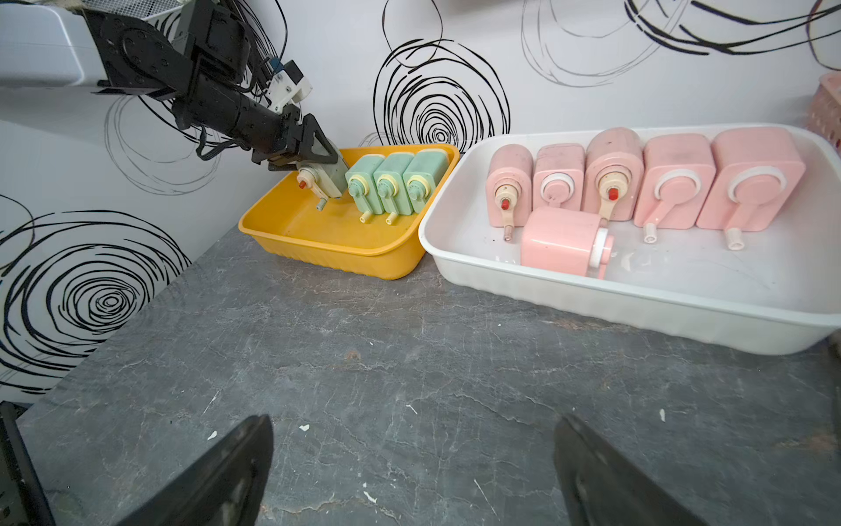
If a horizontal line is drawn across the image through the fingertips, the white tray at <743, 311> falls above it.
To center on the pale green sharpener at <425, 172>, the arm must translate right.
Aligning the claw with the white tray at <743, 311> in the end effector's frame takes 22.1 centimeters to the right and 2.8 centimeters down.
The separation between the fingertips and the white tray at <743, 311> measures 24.5 centimeters.
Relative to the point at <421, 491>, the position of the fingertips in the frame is higher.
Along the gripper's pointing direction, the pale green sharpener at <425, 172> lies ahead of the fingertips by 37.1 centimeters.
